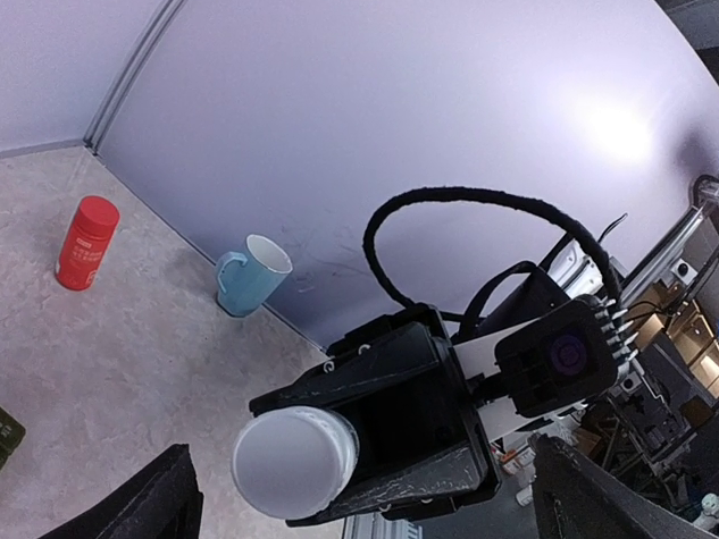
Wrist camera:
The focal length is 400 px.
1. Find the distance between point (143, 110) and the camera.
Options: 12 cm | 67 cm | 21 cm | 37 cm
67 cm
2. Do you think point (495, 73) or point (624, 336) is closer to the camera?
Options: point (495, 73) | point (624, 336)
point (624, 336)
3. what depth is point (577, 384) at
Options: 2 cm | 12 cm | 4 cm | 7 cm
12 cm
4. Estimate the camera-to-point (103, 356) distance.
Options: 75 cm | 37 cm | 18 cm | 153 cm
37 cm
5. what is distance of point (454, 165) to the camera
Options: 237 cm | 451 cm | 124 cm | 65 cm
65 cm
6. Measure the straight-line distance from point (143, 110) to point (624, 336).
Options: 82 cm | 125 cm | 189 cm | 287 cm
82 cm
